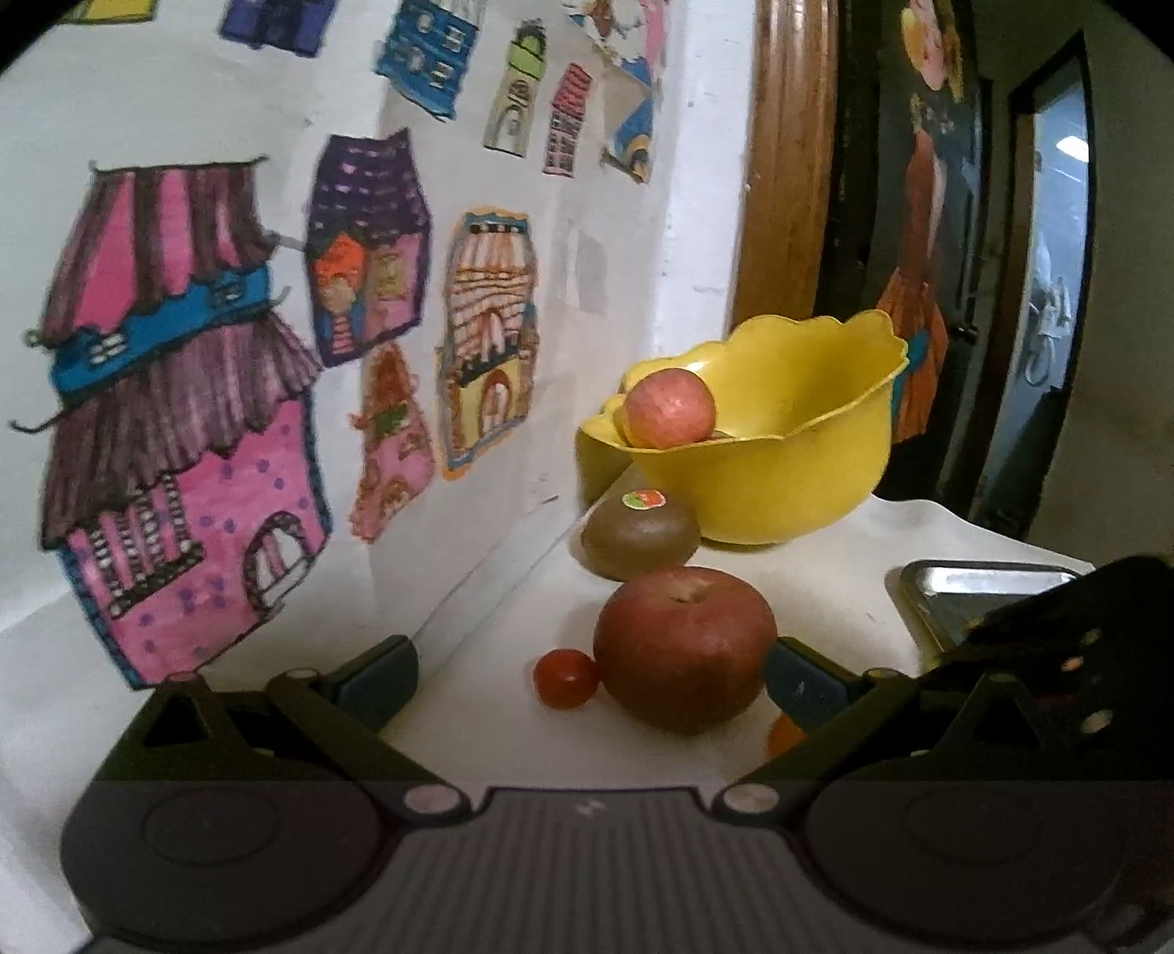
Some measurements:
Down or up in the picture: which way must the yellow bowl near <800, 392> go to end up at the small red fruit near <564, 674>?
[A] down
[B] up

A

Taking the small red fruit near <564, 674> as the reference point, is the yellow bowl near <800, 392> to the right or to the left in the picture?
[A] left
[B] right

B

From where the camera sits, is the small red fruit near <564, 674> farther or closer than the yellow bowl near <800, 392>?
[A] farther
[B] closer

B

